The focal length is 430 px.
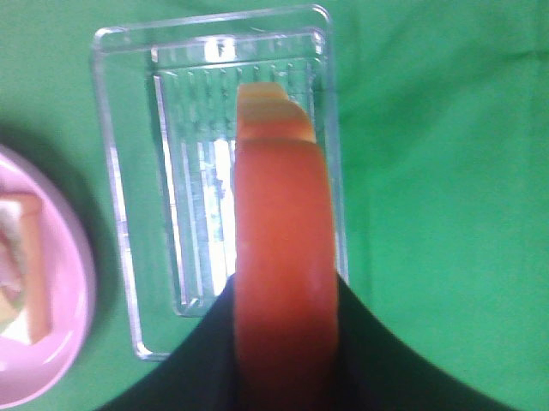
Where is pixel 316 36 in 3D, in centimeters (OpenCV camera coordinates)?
(2.5, -9.5, 26.5)

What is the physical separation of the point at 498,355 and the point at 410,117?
0.163 metres

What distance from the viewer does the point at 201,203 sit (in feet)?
0.970

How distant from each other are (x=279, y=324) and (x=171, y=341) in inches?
10.54

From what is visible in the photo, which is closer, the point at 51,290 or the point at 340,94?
the point at 340,94

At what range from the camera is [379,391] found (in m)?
0.064

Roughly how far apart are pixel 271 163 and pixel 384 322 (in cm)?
23.9

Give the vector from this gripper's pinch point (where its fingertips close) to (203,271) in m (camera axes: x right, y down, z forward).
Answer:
(-0.050, 0.026, 0.182)

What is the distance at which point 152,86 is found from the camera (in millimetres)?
288

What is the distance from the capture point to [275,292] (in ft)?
0.243

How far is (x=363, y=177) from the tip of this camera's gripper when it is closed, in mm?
170

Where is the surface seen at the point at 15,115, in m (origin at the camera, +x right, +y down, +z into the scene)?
(-0.185, -0.053, 0.309)

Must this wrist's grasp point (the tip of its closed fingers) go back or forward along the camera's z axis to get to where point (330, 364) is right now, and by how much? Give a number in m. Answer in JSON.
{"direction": "back", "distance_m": 0.043}

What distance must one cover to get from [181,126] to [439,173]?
170 mm

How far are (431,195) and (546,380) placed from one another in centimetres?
14.0

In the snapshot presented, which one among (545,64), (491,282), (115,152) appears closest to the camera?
(545,64)

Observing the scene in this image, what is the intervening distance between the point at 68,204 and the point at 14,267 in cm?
5.8

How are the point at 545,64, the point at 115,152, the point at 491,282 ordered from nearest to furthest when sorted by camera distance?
1. the point at 545,64
2. the point at 491,282
3. the point at 115,152

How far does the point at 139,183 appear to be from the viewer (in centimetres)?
30.0

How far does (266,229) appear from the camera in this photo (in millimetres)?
75

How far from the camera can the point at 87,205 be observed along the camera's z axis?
310 mm

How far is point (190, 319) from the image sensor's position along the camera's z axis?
0.310 metres

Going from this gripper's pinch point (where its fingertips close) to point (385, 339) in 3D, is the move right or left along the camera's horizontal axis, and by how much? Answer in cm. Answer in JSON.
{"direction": "right", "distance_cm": 2.1}

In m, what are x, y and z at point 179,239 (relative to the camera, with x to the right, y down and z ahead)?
(-0.067, 0.035, 0.301)

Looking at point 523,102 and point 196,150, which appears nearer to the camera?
point 523,102

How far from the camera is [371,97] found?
0.267m
